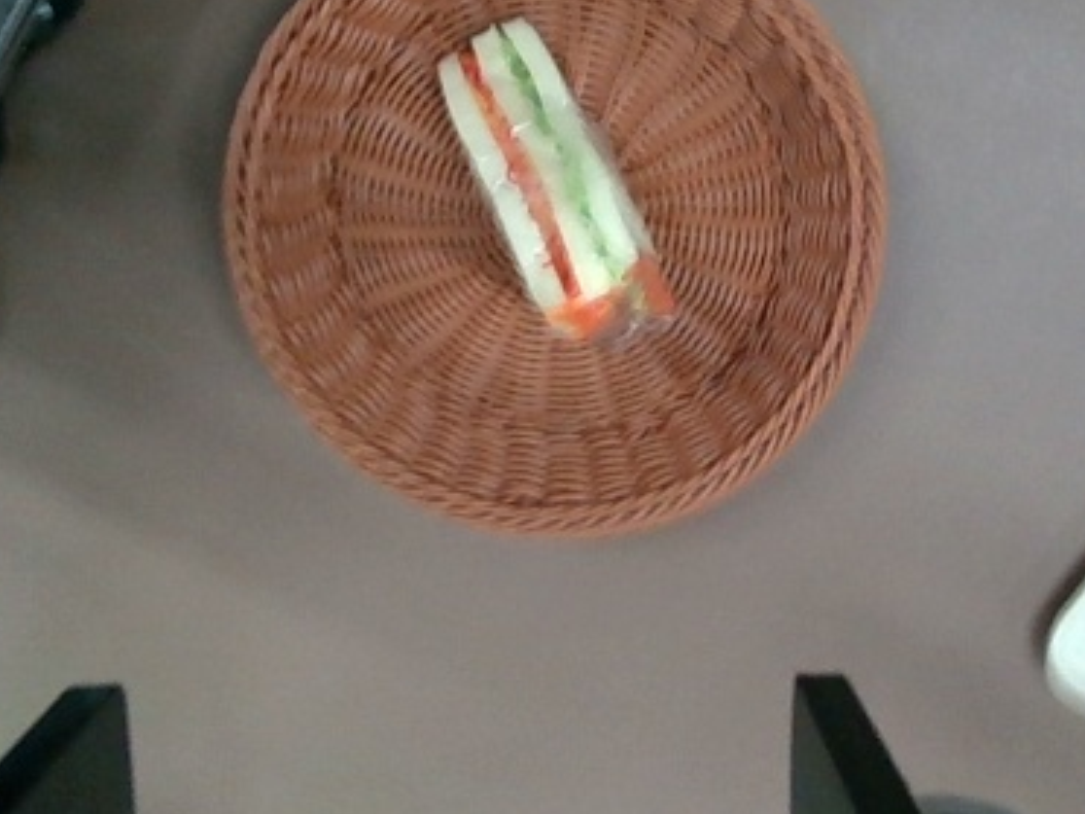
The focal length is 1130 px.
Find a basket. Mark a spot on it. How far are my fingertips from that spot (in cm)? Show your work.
Where the fingertips would meet: at (533, 683), depth ~ 16.3 cm
Basket: at (392, 319), depth ~ 56.0 cm
Ahead = object depth - fingertip depth = 56.0 - 16.3 = 39.7 cm
Right of the fingertips ~ -9.9 cm
Down from the fingertips ~ -5.3 cm
Distance = sqrt(ahead**2 + right**2 + down**2) = sqrt(39.7**2 + (-9.9)**2 + (-5.3)**2) = 41.3 cm
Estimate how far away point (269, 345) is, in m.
0.52
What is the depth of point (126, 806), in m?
0.14
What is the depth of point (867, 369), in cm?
57.4
